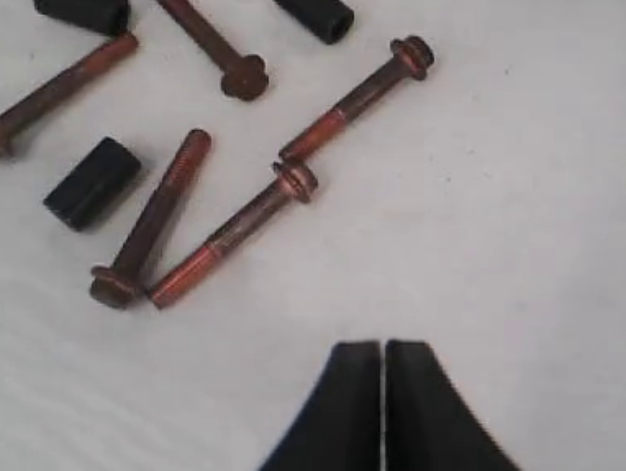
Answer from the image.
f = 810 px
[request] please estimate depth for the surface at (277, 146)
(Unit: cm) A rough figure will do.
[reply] ~33 centimeters
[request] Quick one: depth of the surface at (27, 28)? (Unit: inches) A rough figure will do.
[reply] ~14 inches
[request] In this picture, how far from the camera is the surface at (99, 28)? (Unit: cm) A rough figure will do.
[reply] ~34 centimeters
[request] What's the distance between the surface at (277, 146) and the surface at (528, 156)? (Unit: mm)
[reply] ~103 millimeters
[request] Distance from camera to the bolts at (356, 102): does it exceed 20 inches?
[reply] No
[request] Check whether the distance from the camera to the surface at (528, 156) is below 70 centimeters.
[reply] Yes
